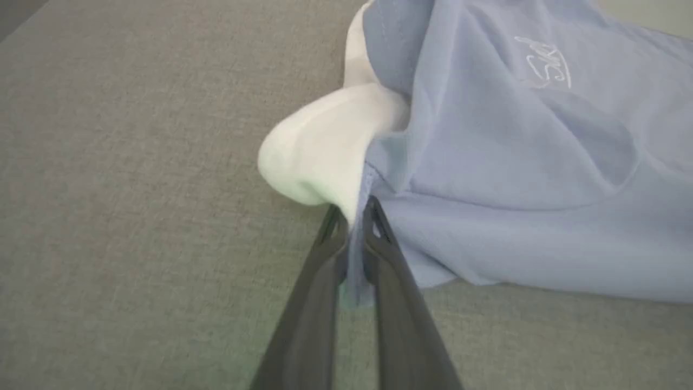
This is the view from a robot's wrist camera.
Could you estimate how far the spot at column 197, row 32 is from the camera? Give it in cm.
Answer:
About 20.4 cm.
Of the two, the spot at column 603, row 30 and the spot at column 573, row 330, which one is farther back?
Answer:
The more distant is the spot at column 603, row 30.
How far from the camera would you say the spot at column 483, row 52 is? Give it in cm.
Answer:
The camera is 14.0 cm from the spot at column 483, row 52.
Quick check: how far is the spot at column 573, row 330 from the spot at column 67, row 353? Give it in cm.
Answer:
Estimated: 24.8 cm.
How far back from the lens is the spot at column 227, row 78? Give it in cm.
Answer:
Roughly 18.6 cm from the viewpoint.
